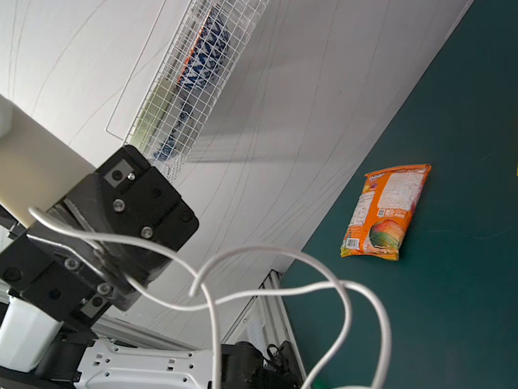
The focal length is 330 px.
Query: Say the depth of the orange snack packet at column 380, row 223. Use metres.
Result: 0.518 metres
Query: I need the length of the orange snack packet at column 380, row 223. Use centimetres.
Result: 14.9 centimetres
